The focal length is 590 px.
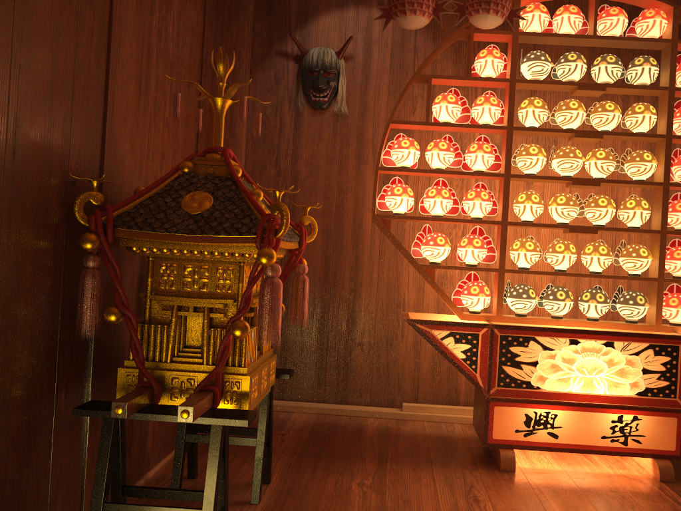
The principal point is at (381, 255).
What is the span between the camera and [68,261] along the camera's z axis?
5.28 feet

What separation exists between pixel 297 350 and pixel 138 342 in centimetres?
178

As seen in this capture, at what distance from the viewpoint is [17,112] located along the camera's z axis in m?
1.36

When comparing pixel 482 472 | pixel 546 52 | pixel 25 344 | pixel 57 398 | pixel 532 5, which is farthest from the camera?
pixel 546 52

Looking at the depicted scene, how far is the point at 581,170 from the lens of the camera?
3.33m

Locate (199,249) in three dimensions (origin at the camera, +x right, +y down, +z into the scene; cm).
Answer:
(-52, -2, 167)

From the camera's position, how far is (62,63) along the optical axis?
1.52m

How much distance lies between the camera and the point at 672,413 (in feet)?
8.45

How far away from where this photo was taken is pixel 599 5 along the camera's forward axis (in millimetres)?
3336

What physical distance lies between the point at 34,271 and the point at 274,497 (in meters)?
1.16

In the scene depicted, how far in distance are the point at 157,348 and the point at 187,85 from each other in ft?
3.99

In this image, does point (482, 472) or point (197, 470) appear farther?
point (482, 472)

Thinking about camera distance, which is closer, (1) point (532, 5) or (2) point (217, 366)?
(2) point (217, 366)

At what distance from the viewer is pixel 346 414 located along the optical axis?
10.6 ft

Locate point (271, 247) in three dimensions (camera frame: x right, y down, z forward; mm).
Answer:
(-304, -23, 1614)

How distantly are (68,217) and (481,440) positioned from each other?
1918mm

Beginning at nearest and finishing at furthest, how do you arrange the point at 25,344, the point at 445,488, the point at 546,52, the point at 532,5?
the point at 25,344
the point at 445,488
the point at 532,5
the point at 546,52

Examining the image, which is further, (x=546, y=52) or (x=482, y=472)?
(x=546, y=52)

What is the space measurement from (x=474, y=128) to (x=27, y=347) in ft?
6.58

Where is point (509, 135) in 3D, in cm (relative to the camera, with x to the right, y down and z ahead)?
(59, -56, 272)

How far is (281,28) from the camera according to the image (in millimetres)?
3375

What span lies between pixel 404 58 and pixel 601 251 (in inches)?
61.4

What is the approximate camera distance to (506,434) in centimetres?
259
